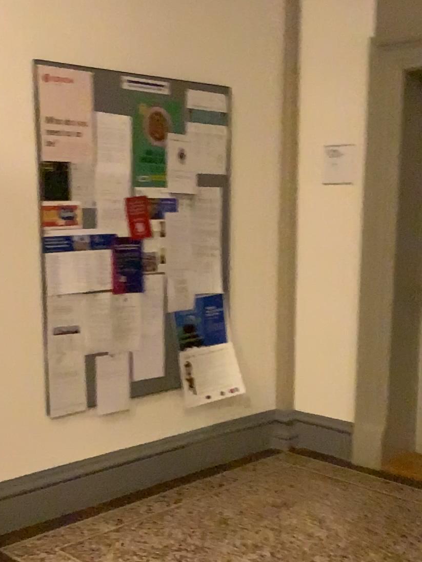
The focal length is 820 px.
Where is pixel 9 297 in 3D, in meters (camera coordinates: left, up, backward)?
(0.91, -0.07, -3.70)

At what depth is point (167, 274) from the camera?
434 cm

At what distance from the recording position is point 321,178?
4.74 m

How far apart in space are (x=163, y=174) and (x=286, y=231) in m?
0.96

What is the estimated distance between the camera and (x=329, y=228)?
15.4 ft

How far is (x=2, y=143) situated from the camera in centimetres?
362

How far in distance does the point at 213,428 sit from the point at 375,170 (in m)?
1.68

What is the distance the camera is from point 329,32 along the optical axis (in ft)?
15.2

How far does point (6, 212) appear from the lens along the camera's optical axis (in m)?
3.66

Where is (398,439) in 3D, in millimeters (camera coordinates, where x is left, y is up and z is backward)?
(-1058, -895, -4567)

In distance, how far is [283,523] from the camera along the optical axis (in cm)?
373

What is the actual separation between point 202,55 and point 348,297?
1534 millimetres

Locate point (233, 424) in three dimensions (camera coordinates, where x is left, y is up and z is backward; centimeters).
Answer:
(-13, -83, -471)

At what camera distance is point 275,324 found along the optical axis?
193 inches

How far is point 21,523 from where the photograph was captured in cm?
369
